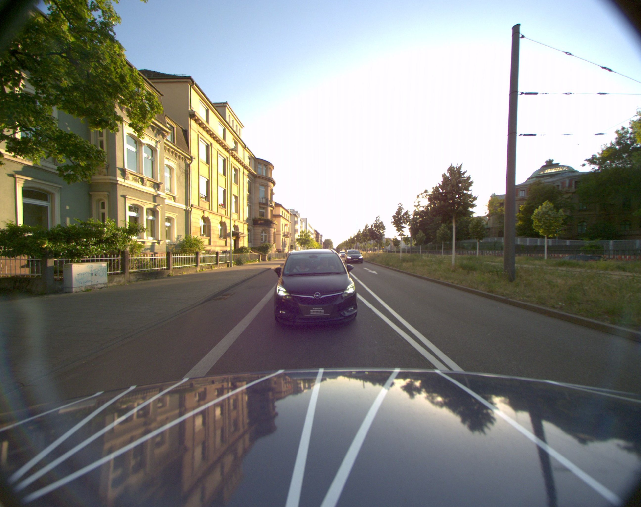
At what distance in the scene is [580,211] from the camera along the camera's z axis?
56400 millimetres

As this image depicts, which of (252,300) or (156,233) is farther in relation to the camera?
(156,233)

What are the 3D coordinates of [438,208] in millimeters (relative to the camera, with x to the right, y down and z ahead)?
(6437, -2599, 12368)

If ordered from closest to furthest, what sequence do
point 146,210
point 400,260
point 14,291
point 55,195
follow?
point 14,291, point 55,195, point 146,210, point 400,260

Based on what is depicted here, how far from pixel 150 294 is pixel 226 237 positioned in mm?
19535

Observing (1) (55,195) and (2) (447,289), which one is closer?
(2) (447,289)

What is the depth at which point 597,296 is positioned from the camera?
593cm

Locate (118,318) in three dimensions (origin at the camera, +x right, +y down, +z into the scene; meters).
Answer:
(-5.13, 1.56, 5.67)

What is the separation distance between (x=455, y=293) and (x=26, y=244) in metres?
13.9

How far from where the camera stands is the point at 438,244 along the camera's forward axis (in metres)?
75.5

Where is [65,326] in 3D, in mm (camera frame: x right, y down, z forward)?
(-5613, 1548, 4940)

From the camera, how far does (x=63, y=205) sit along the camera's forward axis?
34.5 feet

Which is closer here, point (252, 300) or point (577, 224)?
point (252, 300)

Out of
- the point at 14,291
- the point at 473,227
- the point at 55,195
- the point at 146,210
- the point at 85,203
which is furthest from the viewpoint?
the point at 473,227

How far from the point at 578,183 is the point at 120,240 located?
3021 inches

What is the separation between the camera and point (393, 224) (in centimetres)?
2232

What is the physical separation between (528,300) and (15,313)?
13462mm

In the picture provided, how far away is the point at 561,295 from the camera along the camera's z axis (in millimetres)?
5942

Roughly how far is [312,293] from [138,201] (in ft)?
46.0

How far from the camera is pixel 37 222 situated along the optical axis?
1054 cm

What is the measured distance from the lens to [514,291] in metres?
7.14

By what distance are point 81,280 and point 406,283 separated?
12.5 meters

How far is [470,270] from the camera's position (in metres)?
11.9
